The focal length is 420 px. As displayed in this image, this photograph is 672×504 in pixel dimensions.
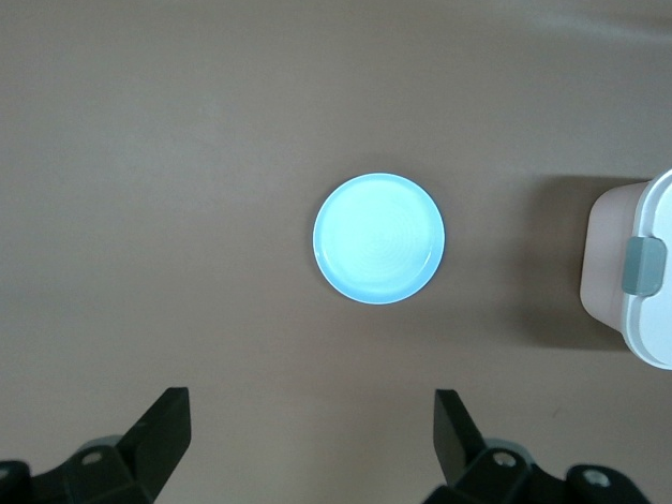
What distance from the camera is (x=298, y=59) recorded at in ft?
1.894

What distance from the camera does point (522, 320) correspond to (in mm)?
620

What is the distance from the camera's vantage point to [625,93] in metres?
0.583

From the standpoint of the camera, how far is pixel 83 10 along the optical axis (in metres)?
0.569

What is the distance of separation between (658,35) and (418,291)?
485 mm

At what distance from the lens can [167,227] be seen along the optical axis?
603mm

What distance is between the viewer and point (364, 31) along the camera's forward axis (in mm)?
573

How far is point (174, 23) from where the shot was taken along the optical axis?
0.571 m

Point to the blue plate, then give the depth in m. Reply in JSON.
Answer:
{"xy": [378, 239], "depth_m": 0.601}

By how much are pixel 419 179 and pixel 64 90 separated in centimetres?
51.5

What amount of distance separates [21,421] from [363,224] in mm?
606

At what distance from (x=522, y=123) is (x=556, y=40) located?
12.1 cm

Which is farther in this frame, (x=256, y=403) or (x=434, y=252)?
(x=256, y=403)

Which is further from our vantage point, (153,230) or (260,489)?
(260,489)

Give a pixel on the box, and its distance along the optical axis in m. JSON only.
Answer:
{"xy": [646, 276], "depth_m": 0.454}

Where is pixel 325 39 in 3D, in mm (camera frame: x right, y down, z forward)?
(-15, -294, 574)

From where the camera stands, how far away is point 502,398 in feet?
2.079

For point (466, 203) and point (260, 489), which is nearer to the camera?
point (466, 203)

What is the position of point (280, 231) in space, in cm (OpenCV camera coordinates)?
(-8.1, -3.0, 60.4)
